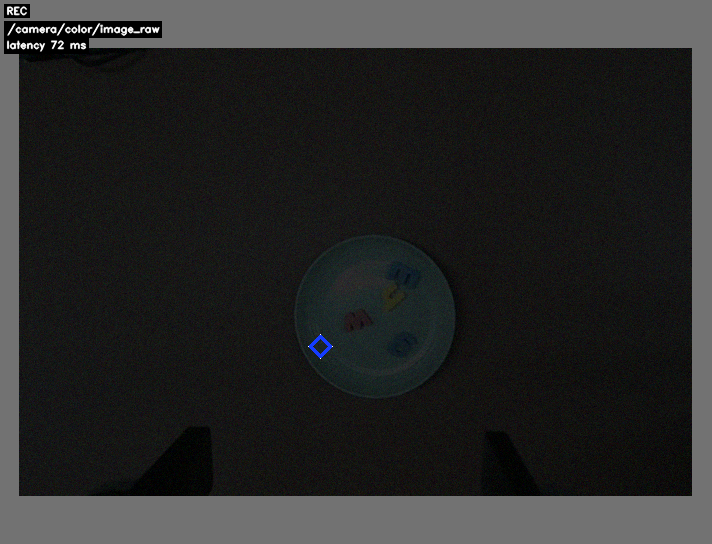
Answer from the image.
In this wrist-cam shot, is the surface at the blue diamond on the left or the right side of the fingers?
Left
